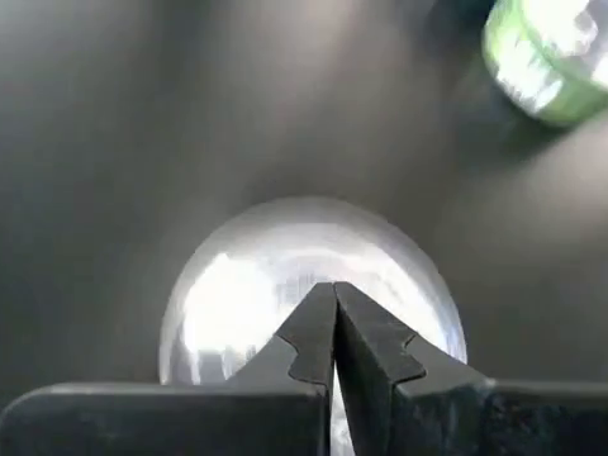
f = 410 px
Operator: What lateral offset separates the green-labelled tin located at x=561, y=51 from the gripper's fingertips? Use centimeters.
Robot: Maybe 12.1cm to the right.
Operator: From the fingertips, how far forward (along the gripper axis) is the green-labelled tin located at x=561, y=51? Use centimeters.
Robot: That'd be 12.5cm.
